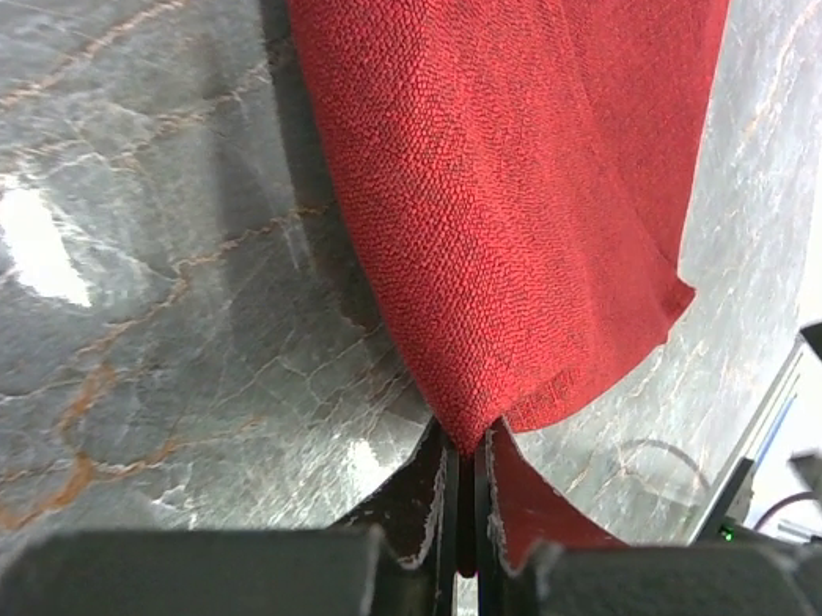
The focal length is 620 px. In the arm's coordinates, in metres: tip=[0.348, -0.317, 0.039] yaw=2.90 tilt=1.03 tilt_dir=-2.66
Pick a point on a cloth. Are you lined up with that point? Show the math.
Cloth: pixel (510, 109)
Going straight down, the gripper lands at: (384, 394)
Error right in the picture ≈ 0.036 m
Error up in the picture ≈ 0.075 m
Picture right, in the arm's axes = (cos(yaw), sin(yaw)) = (cos(2.90), sin(2.90)) = (-0.971, 0.239)
Picture up, in the arm's axes = (-sin(yaw), cos(yaw)) = (-0.239, -0.971)
Move = error right * picture right + error up * picture up = 0.036 * (-0.971, 0.239) + 0.075 * (-0.239, -0.971) = (-0.053, -0.064) m
New position = tip + move = (0.348, -0.317) + (-0.053, -0.064) = (0.295, -0.381) m
Distance to move = sqrt((-0.053)^2 + (-0.064)^2) = 0.083 m
Lined up (within 0.02 m)? 0.083 >= 0.02, so no
